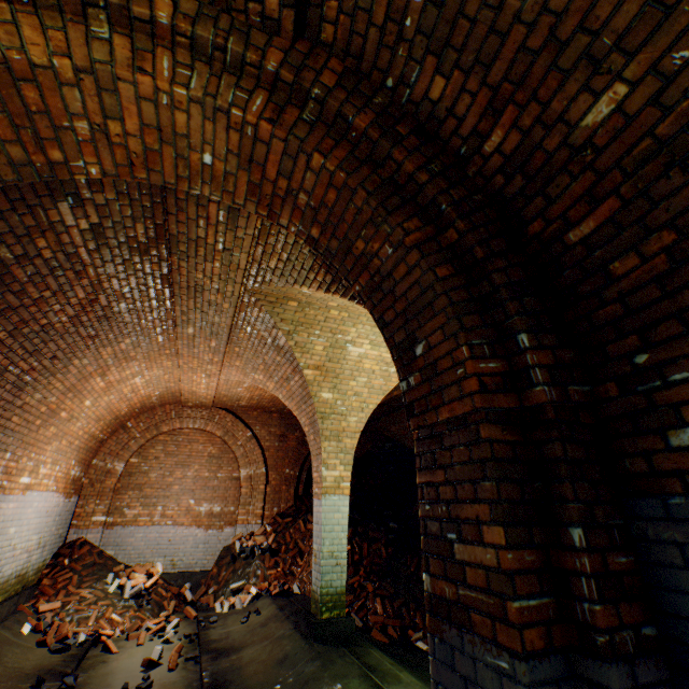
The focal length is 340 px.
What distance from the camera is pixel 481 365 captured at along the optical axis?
1.88 meters

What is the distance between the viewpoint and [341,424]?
6.05 m

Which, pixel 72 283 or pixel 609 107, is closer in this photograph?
pixel 609 107

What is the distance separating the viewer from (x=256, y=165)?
7.24 feet

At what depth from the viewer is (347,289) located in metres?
3.76

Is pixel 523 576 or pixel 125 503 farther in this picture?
pixel 125 503

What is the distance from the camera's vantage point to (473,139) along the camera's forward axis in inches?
83.8

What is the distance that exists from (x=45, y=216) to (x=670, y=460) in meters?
4.62

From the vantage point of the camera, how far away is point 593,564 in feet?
4.88

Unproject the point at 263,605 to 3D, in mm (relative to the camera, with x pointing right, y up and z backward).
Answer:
(-1595, -5124, -6762)

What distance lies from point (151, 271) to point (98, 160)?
7.71 feet

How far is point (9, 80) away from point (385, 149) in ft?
6.16

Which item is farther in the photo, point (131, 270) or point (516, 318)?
point (131, 270)

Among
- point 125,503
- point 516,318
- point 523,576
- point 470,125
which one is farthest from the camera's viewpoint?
point 125,503

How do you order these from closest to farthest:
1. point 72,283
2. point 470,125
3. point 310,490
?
point 470,125 → point 72,283 → point 310,490

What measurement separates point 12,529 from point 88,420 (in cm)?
216

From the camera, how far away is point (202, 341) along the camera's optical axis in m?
5.96

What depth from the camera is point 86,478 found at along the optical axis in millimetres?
8625

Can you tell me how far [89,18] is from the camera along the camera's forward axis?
1721 millimetres

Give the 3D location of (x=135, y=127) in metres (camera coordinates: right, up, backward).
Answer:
(-1.20, 1.25, -1.98)

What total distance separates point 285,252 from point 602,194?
288cm

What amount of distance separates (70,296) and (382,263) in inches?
153

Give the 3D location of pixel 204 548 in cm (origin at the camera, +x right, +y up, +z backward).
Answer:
(-381, -553, -934)
